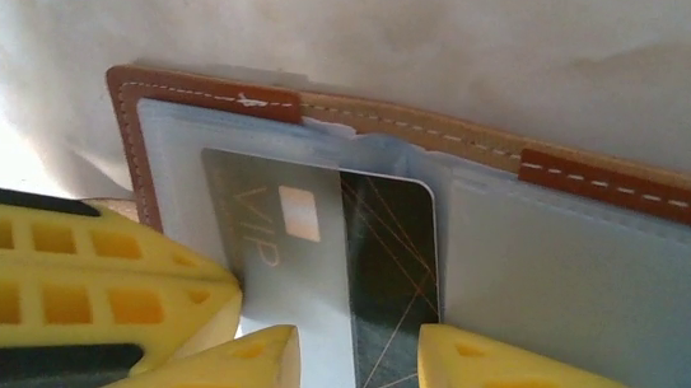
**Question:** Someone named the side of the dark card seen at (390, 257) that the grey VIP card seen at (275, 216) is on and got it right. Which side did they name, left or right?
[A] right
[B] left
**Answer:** [B]

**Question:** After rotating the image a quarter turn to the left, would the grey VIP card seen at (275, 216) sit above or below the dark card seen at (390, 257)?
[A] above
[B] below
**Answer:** [B]

